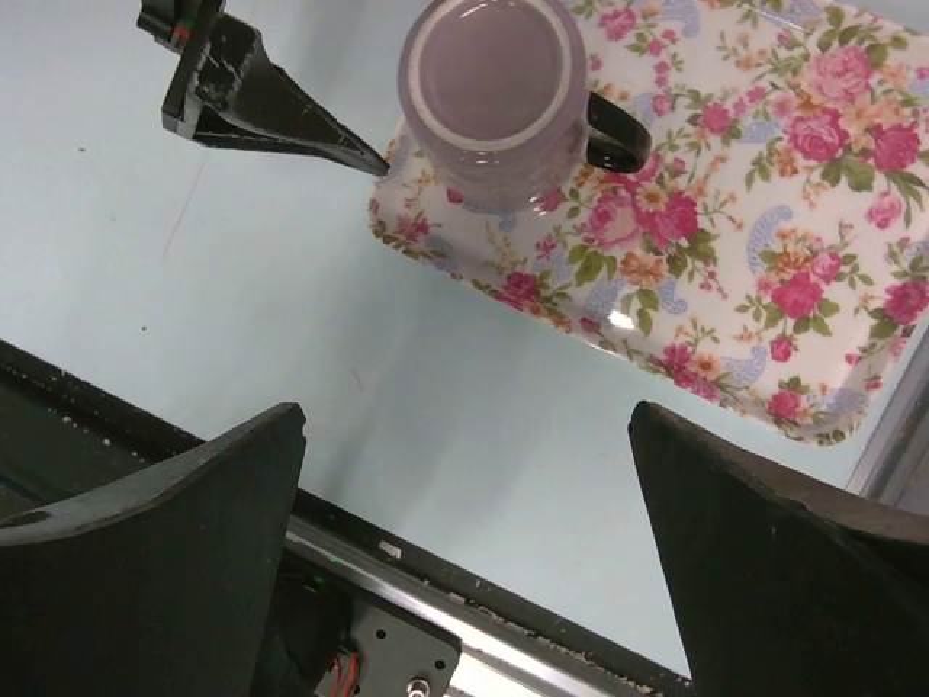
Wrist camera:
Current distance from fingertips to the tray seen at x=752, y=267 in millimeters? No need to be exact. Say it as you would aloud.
two hundred thirty-four millimetres
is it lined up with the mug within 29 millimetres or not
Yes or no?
yes
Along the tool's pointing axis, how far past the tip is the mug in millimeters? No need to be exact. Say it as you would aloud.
one hundred forty-nine millimetres
